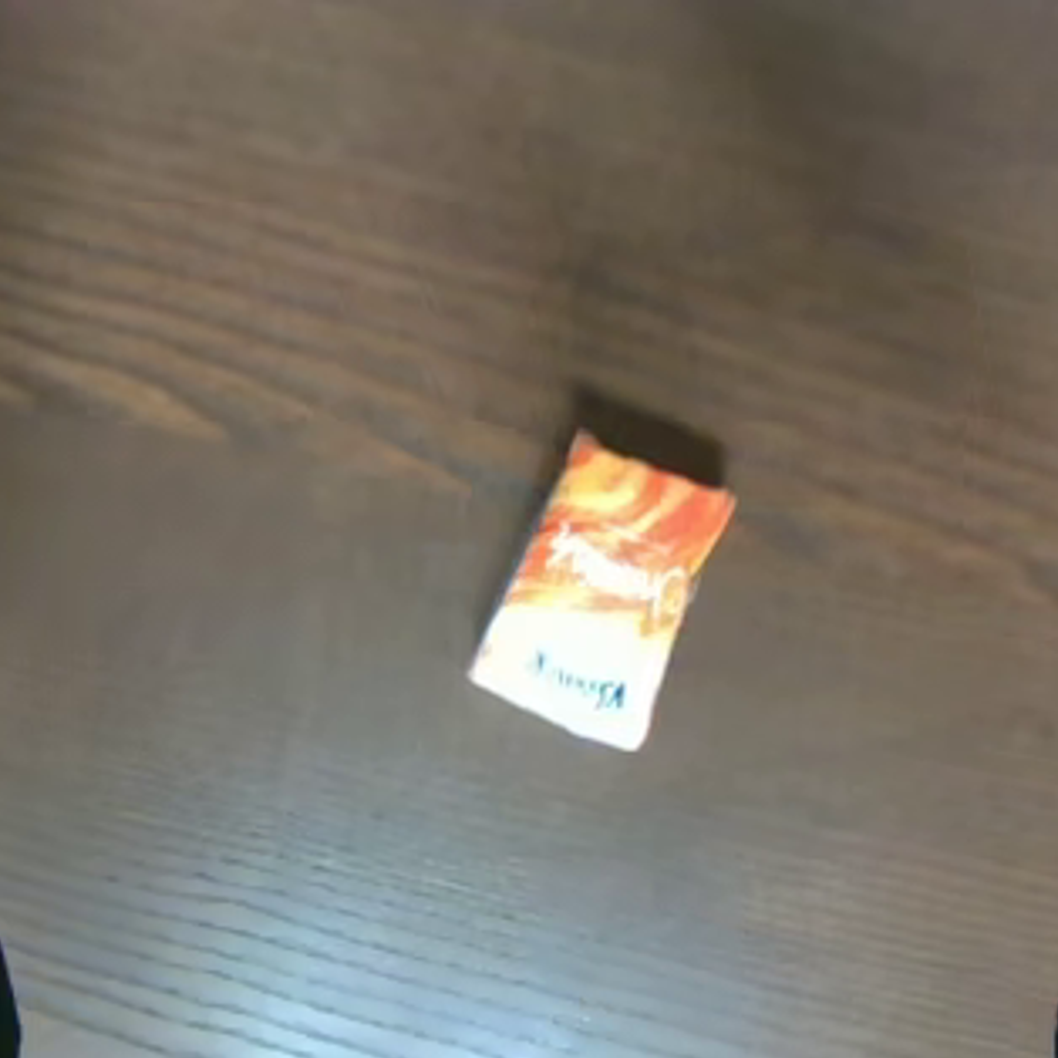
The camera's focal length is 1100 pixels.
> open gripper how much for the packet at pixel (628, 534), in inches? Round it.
2 inches
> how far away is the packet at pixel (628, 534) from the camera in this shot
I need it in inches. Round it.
11 inches
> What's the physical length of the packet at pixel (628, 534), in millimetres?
73 millimetres
